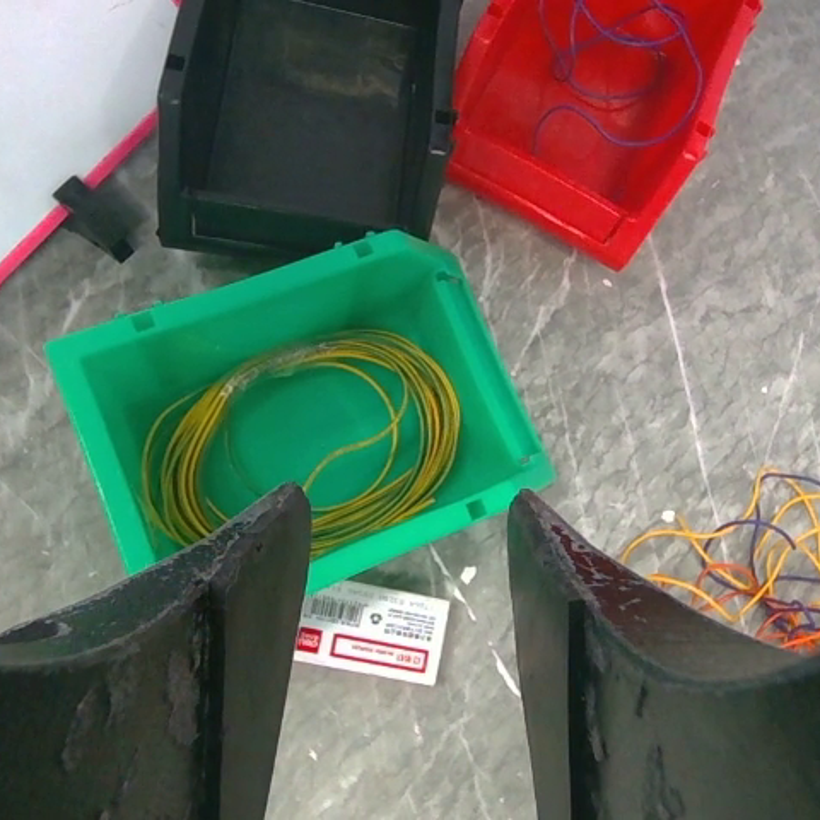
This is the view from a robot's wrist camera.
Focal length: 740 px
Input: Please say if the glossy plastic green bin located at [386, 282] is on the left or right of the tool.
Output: Left, judging by the image.
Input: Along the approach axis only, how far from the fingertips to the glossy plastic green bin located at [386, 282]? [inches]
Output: Around 6.7 inches forward.
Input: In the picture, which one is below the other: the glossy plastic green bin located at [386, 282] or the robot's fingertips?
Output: The robot's fingertips appear below the glossy plastic green bin located at [386, 282] in the picture.
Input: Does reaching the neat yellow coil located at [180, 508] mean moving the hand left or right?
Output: Left, as far as I can tell.
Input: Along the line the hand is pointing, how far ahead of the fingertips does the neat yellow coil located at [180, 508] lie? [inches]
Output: About 3.5 inches, forward only.
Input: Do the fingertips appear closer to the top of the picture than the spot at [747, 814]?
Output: Yes.
